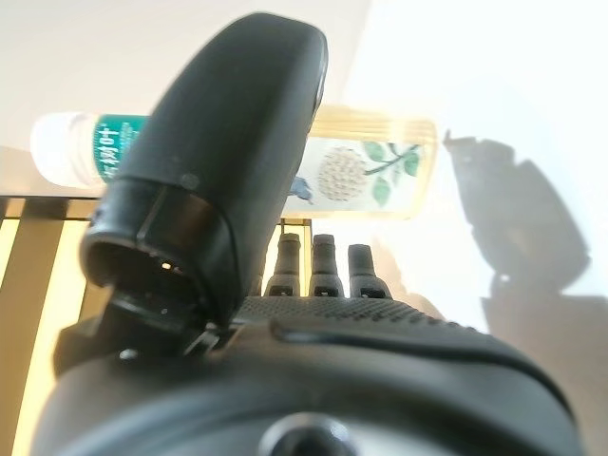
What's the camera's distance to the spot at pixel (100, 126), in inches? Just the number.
5.8
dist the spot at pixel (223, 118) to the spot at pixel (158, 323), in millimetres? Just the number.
43
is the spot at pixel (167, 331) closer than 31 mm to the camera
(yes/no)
no
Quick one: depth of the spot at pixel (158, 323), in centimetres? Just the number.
5.7
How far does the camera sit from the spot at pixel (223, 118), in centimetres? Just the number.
5.8
